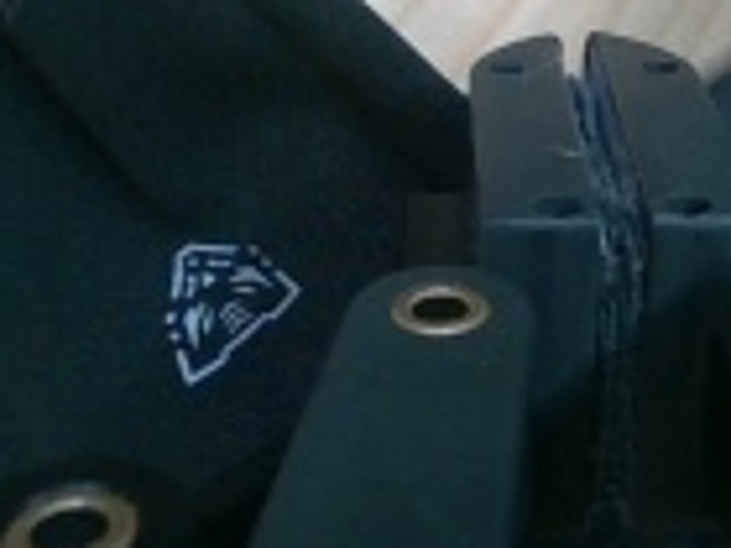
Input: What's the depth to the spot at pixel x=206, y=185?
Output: 16.7 centimeters
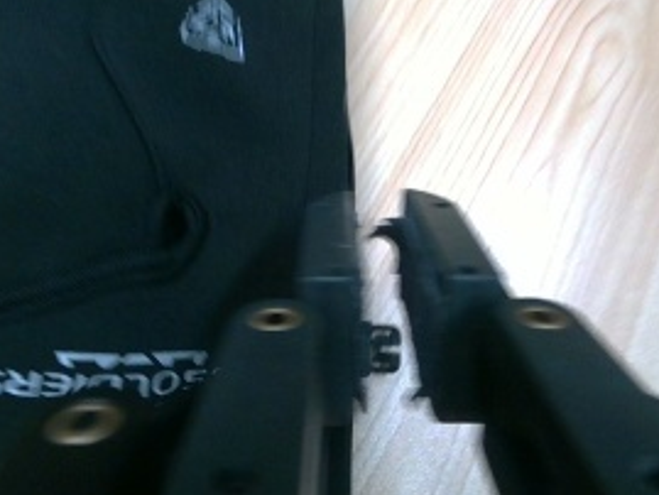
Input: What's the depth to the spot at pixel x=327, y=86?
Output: 13.8 centimeters
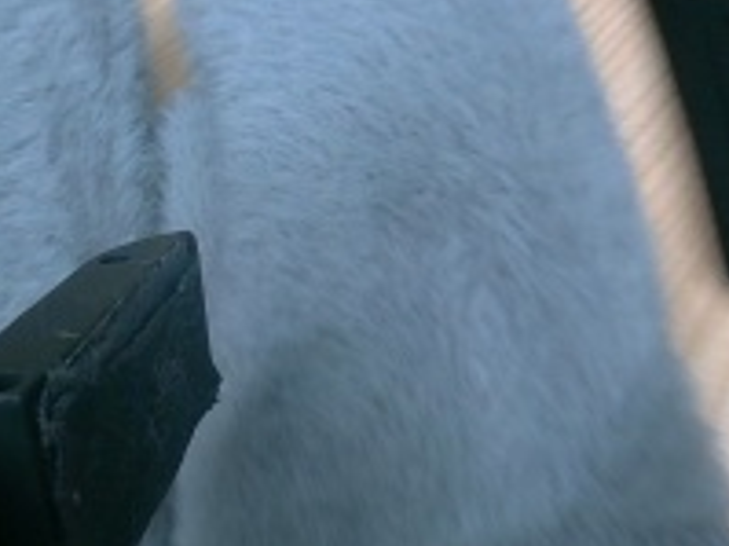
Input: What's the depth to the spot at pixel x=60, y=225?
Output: 13.7 centimeters
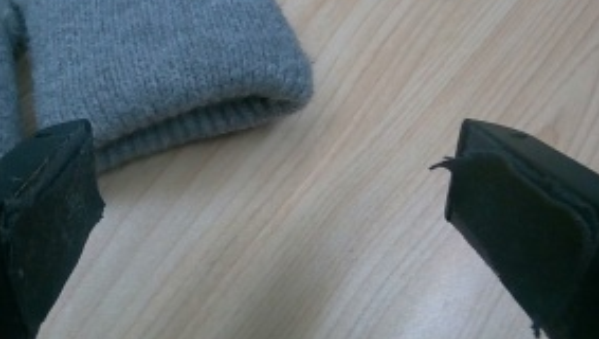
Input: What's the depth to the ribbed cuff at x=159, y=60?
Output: 13.6 centimeters
